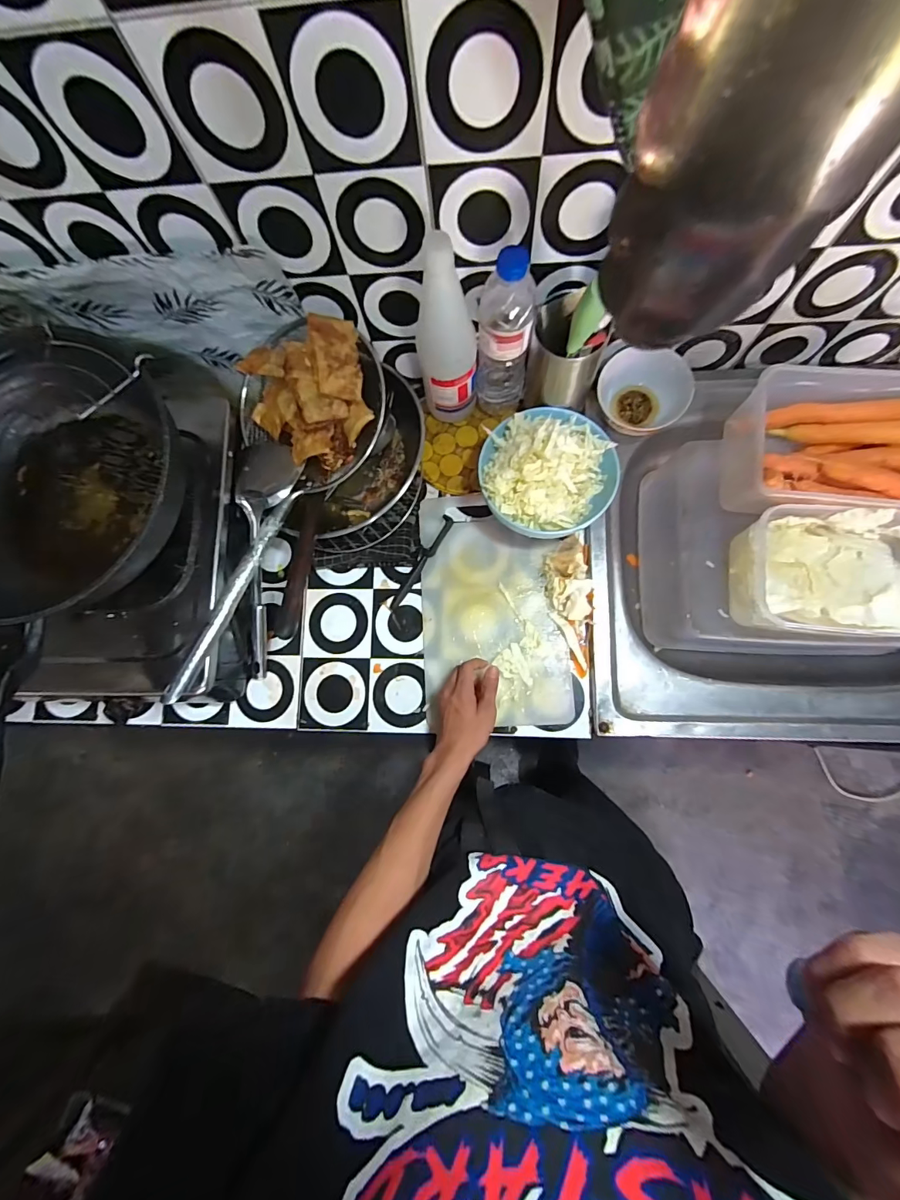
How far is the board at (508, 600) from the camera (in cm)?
59.8
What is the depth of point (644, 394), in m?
0.543
